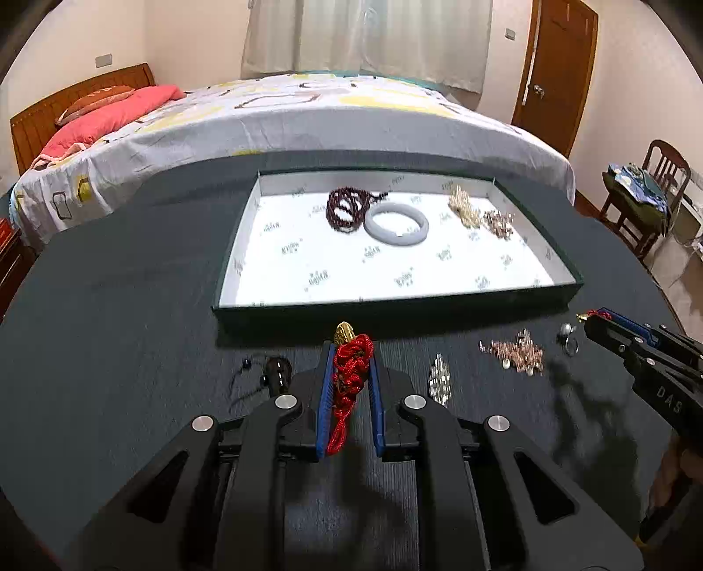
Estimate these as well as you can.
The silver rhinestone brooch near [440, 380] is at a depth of 16 cm.
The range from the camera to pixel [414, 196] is 34 cm.
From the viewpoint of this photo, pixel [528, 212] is 28 cm away.
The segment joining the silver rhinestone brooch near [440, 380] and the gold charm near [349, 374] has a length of 8 cm.
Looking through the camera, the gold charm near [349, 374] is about 11 cm away.
